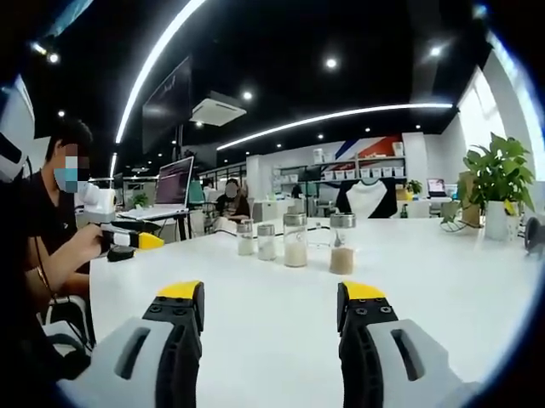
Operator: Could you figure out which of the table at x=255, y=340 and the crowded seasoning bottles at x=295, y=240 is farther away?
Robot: crowded seasoning bottles
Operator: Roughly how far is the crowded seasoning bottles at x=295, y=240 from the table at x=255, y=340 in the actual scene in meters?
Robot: 0.24
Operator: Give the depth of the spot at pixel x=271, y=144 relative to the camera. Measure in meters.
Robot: 5.56
